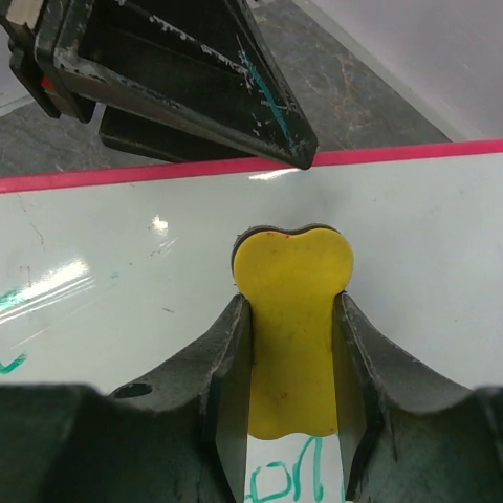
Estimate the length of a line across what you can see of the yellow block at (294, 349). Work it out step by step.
Actual size ≈ 6.1 cm
Edges: (292, 232), (296, 432)
Size in the image = √((296 - 292)² + (432 - 232)²) = 200 px
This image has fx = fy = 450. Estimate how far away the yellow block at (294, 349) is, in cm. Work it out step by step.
Distance = focal length × actual size / size in the image = 450 × 6.1 / 200 = 13.7 cm
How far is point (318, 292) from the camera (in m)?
0.14
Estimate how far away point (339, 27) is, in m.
0.54
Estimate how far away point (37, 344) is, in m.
0.18
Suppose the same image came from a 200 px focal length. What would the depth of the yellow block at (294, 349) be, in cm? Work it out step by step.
Distance = focal length × actual size / size in the image = 200 × 6.1 / 200 = 6.1 cm
